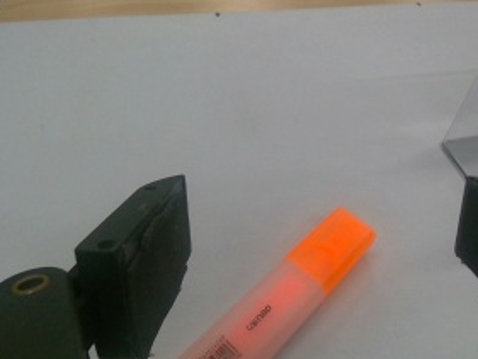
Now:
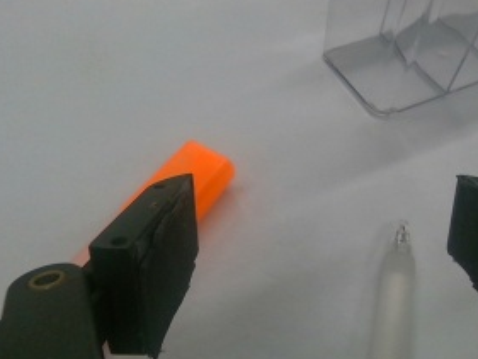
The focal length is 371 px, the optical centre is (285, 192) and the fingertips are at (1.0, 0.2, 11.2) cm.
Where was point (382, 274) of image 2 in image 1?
out of view
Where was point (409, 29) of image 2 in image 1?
out of view
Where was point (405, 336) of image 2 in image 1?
out of view
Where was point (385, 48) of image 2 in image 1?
out of view
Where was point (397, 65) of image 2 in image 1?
out of view
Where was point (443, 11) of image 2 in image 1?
out of view
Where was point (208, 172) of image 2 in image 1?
[355, 239]
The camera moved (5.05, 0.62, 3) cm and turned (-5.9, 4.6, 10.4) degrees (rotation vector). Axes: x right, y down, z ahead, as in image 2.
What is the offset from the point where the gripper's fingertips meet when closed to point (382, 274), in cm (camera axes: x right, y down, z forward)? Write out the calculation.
Same point in image 1: out of view, so can't triangulate
Depth ≈ 13.8 cm
Right of the camera = (x − centre x) × depth / focal length = (382 − 285) × 13.8 / 371 = 3.6 cm
Down from the camera = (y − centre y) × depth / focal length = (274 − 192) × 13.8 / 371 = 3.1 cm
From the fingertips = (right, down, depth) − fingertips = (3.6, 3.1, 13.8) − (1.0, 0.2, 11.2) = (2.6, 2.9, 2.6) cm
Between the fingers? no
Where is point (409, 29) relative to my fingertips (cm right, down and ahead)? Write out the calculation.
Same point in image 1: out of view, so can't triangulate
Depth ≈ 14.6 cm
Right of the camera = (x − centre x) × depth / focal length = (409 − 285) × 14.6 / 371 = 4.9 cm
Down from the camera = (y − centre y) × depth / focal length = (29 − 192) × 14.6 / 371 = -6.4 cm
From the fingertips = (right, down, depth) − fingertips = (4.9, -6.4, 14.6) − (1.0, 0.2, 11.2) = (3.9, -6.6, 3.4) cm
Between the fingers? no
